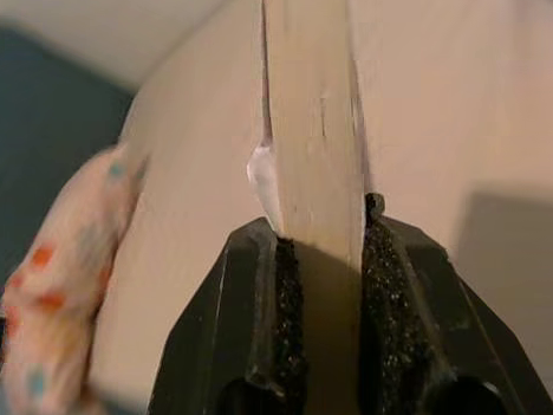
Quick one: depth of the point at [506, 60]?
Answer:
approximately 38.9 centimetres
please estimate depth for the point at [324, 378]
Answer:
approximately 8.1 centimetres
camera to the point at [37, 258] distance pls
Answer:
approximately 98.5 centimetres
